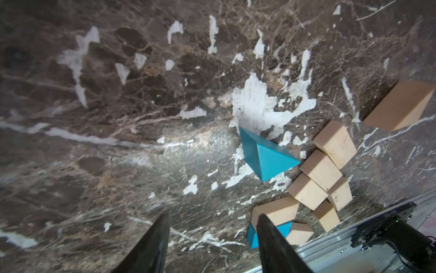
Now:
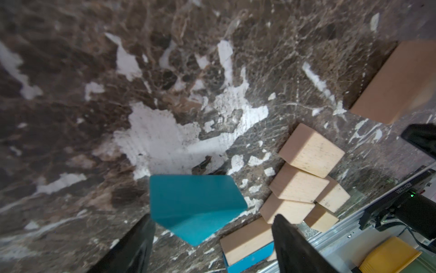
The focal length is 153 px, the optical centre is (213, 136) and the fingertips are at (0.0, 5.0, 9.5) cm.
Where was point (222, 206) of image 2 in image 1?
[286, 154]
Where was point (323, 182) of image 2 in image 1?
[339, 173]
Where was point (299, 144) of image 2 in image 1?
[331, 133]
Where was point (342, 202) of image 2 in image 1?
[346, 202]
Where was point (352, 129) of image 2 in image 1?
[361, 138]
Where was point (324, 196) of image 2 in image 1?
[336, 189]
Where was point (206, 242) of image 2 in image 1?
[243, 206]
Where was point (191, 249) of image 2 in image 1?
[231, 209]
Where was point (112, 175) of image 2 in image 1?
[219, 118]
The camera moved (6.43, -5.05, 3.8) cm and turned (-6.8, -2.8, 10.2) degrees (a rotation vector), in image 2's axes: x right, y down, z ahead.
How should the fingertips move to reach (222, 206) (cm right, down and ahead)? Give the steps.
Match in image 1: (286, 154)
Lens distortion: small
With the camera's turn undone = (286, 154) rotated by (6.8, 2.8, -10.2) degrees = (296, 122)
Parallax in y = 122 - 206 = -84 px
Pixels from centre = 122 - 136 = -14 px
Depth = (focal length · move down - pixels from centre · move ahead) / parallax = (153 · (-5.05) - (-14) · 3.8) / (-84) = (-772.65 - (-53.2)) / (-84) = -719.45 / (-84) = 8.6 cm
Right of the camera ≈ 0.5 cm
Down from the camera ≈ 3.7 cm
From the fingertips = (right, down, depth) - fingertips = (0.5, 3.7, 8.6) - (0.0, 5.0, 9.5) = (0.5, -1.3, -0.9) cm
If I closed now, would that point be between the fingertips? maybe
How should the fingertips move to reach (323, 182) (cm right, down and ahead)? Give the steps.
Match in image 1: (339, 173)
Lens distortion: small
With the camera's turn undone = (339, 173) rotated by (6.8, 2.8, -10.2) degrees = (353, 131)
Parallax in y = 131 - 182 = -51 px
Pixels from centre = 131 - 136 = -5 px
Depth = (focal length · move down - pixels from centre · move ahead) / parallax = (153 · (-5.05) - (-5) · 3.8) / (-51) = (-772.65 - (-19)) / (-51) = -753.65 / (-51) = 14.8 cm
Right of the camera ≈ 10.8 cm
Down from the camera ≈ 4.1 cm
From the fingertips = (right, down, depth) - fingertips = (10.8, 4.1, 14.8) - (0.0, 5.0, 9.5) = (10.8, -0.9, 5.3) cm
If I closed now, would that point be between the fingertips? no
